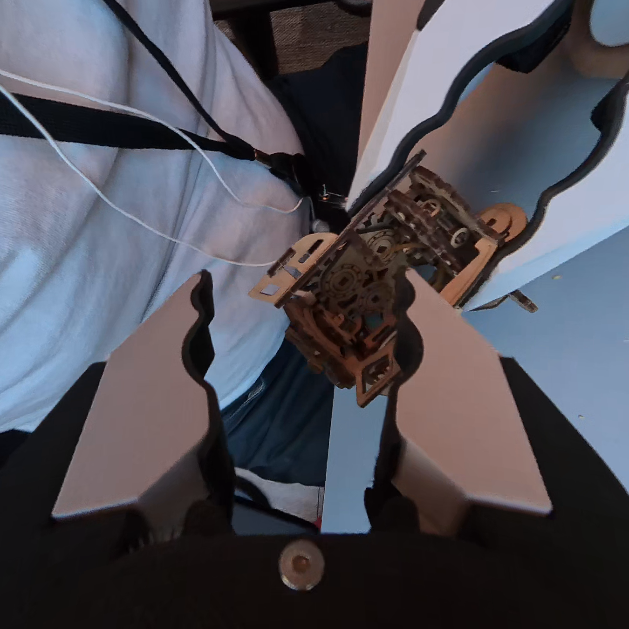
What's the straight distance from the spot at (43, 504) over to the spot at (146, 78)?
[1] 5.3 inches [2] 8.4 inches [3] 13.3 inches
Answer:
2
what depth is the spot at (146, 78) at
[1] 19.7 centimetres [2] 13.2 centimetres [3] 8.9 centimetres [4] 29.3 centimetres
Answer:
1
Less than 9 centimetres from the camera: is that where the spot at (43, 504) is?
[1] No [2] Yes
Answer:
2
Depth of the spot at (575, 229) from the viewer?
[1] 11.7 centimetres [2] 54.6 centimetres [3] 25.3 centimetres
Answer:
1
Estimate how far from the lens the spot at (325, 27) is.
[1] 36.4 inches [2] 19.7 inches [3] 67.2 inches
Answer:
1
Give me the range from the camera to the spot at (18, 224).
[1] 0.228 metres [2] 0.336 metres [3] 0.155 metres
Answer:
3
